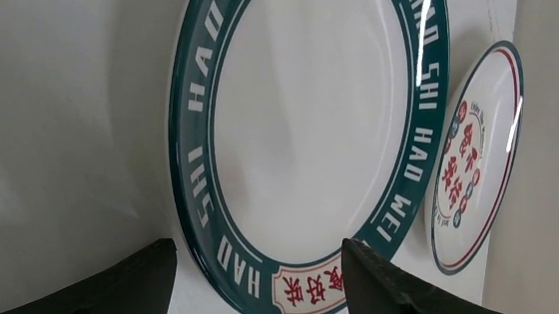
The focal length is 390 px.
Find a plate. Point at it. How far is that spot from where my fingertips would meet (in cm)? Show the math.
Where the fingertips would meet: pixel (254, 246), depth ~ 14.9 cm
Plate: pixel (470, 178), depth ~ 37.4 cm
Ahead = object depth - fingertip depth = 37.4 - 14.9 = 22.5 cm
Right of the fingertips ~ 19.9 cm
Down from the fingertips ~ -4.0 cm
Distance = sqrt(ahead**2 + right**2 + down**2) = sqrt(22.5**2 + 19.9**2 + (-4.0)**2) = 30.3 cm
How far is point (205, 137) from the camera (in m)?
0.136
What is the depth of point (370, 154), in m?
0.234
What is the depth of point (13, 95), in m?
0.103
